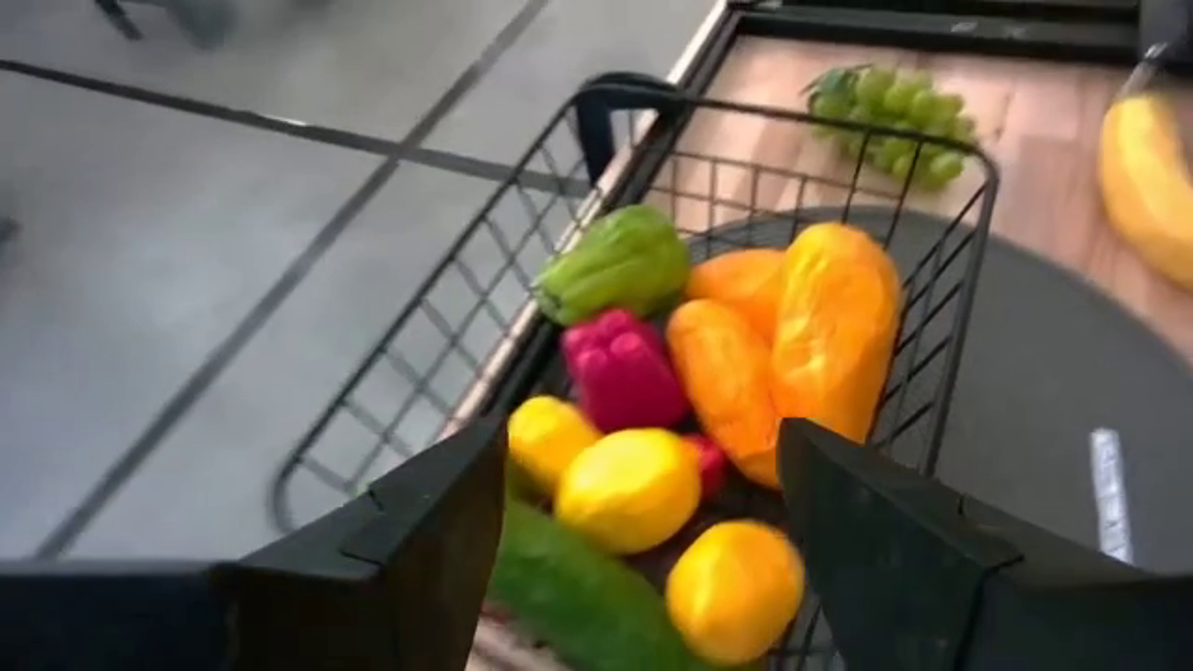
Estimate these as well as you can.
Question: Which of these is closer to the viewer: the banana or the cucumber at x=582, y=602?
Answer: The cucumber.

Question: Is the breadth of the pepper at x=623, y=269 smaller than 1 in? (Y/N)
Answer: N.

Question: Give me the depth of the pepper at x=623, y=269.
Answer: About 13.3 in.

